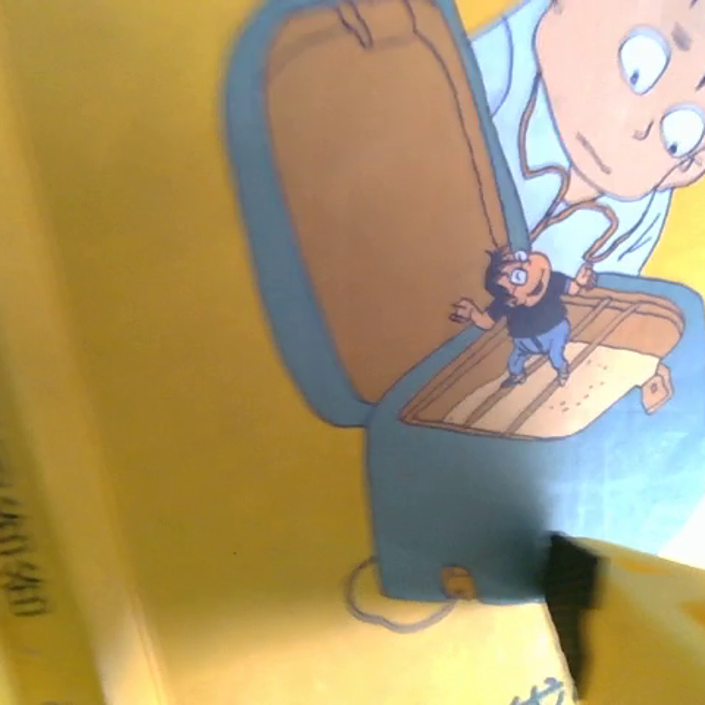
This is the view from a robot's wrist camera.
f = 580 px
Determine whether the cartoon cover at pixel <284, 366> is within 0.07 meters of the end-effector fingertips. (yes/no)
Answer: yes
